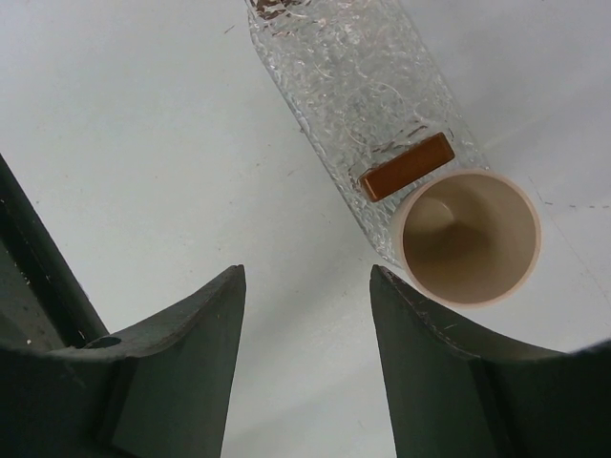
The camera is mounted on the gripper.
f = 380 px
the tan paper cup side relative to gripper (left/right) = right
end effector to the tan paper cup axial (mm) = 100
